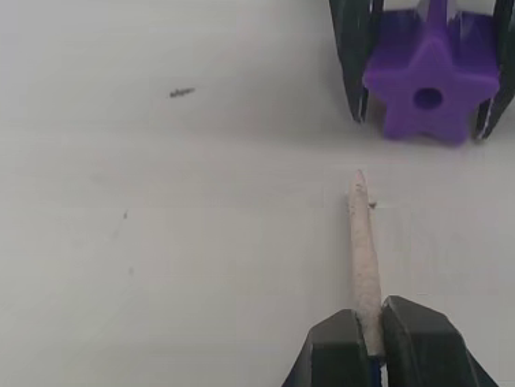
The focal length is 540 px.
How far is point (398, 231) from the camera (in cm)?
12.2
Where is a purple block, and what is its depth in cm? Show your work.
Pixel: (432, 81)
Opposite edges: (371, 52), (497, 64)
Size in the image = √((497 − 371)² + (64 − 52)²) = 127 px
True size ≈ 2.9 cm
Depth = focal length × true size / size in the image = 540 × 2.9 / 127 = 12.3 cm
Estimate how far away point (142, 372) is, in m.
0.10
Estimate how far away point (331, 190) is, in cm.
12.8
